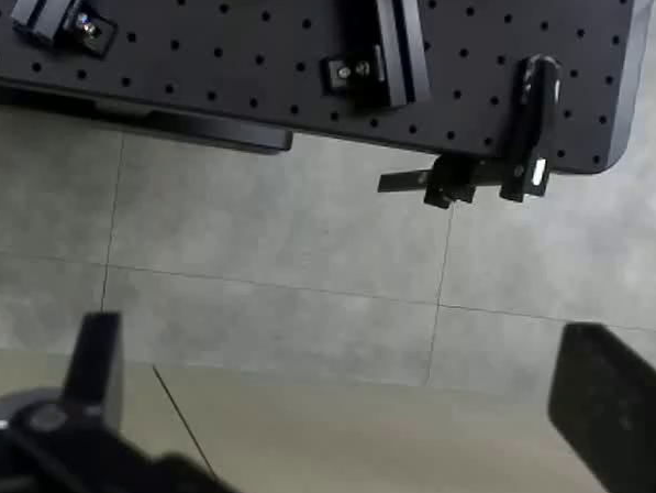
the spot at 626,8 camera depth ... 0.620 m
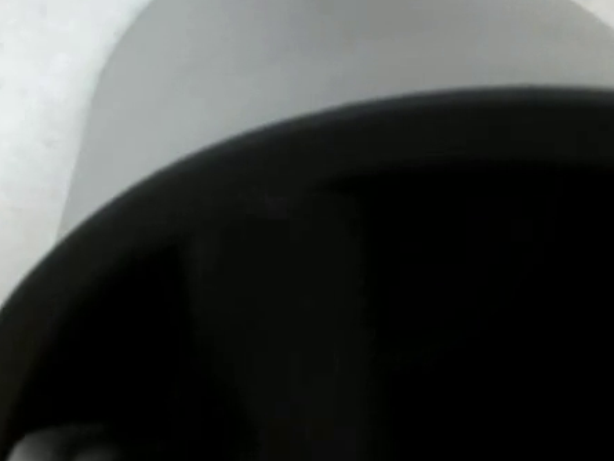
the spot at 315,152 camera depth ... 0.119 m
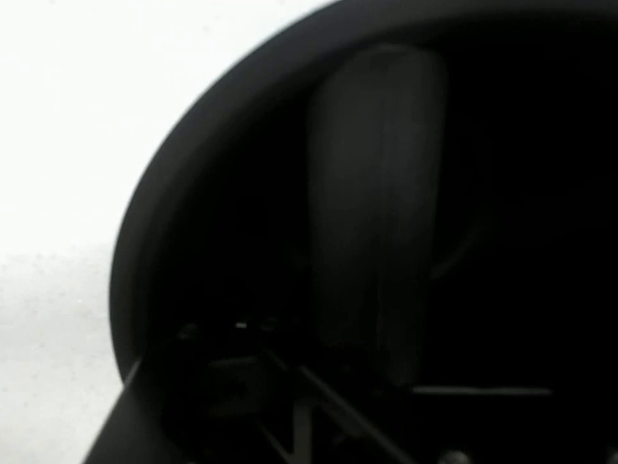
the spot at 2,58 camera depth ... 0.228 m
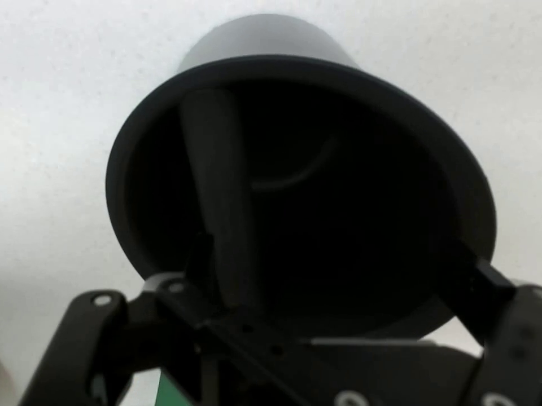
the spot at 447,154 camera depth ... 0.156 m
